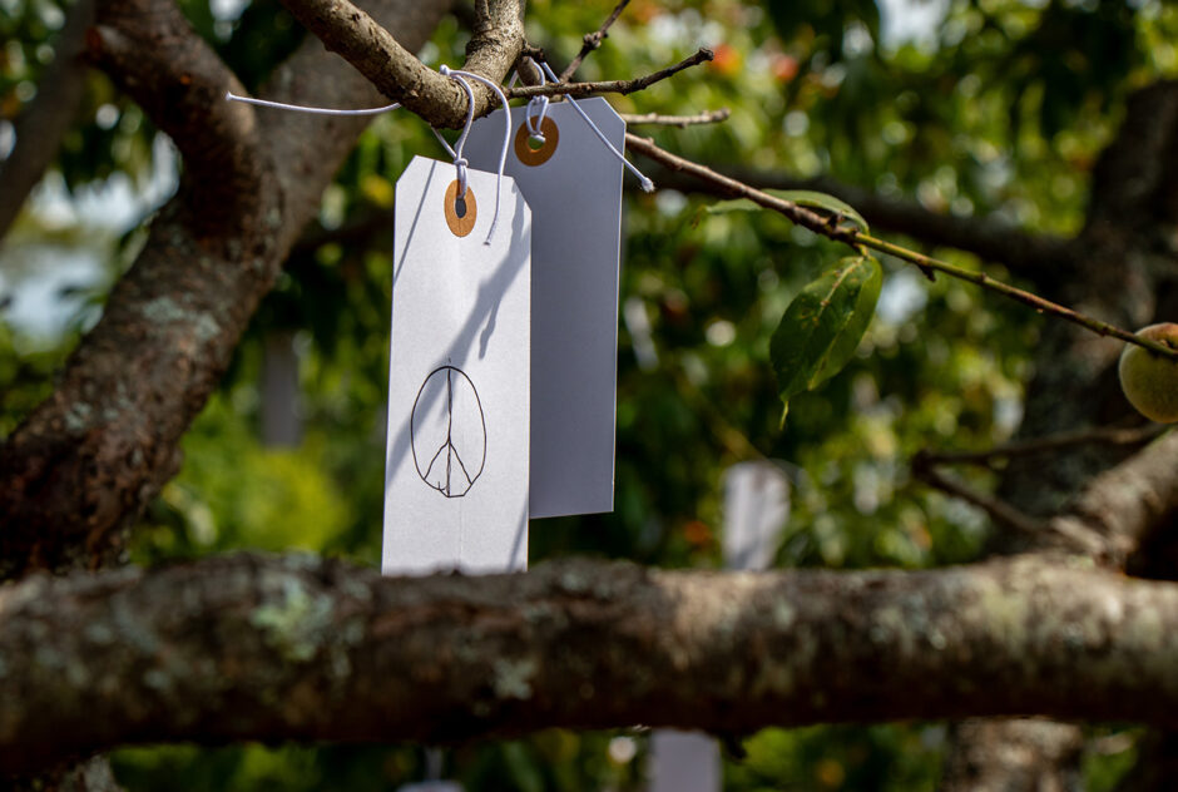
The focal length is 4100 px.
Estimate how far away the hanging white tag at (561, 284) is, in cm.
120.6
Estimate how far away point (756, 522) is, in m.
2.084
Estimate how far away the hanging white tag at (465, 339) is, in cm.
118.3
